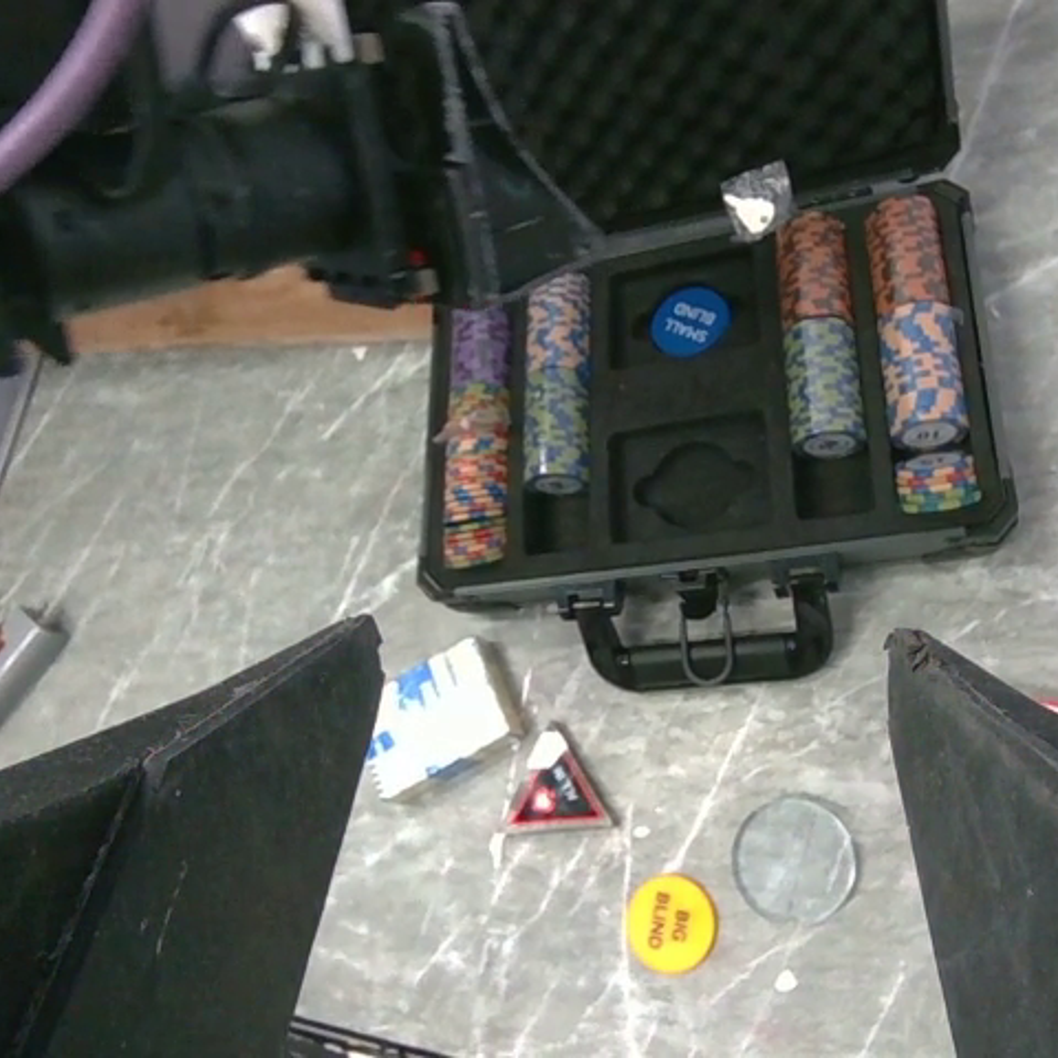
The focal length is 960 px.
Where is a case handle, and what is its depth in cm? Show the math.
Pixel: (770, 655)
Edge pixels: (695, 583), (704, 686)
Apparent size = √((704 - 695)² + (686 - 583)²) = 103 px
Real size ≈ 5.8 cm
Distance from the camera = focal length × real size / apparent size = 960 × 5.8 / 103 = 54.1 cm
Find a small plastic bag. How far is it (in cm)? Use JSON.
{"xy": [757, 192], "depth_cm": 55.1}
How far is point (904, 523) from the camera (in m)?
0.476
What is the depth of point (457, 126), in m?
0.325
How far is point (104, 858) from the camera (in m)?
0.078
